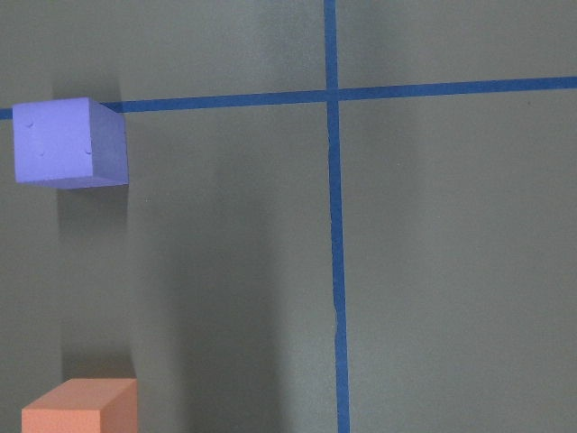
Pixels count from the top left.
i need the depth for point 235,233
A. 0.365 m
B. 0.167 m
A.
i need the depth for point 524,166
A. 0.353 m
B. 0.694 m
A.
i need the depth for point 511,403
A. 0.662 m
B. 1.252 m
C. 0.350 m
C.
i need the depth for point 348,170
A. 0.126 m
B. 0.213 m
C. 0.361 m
C.
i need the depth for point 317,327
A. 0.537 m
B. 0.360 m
B.
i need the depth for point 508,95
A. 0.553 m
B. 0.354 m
B.
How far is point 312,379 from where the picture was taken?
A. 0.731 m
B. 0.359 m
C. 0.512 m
B.
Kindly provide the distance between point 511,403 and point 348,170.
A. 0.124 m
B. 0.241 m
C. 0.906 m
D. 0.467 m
B.
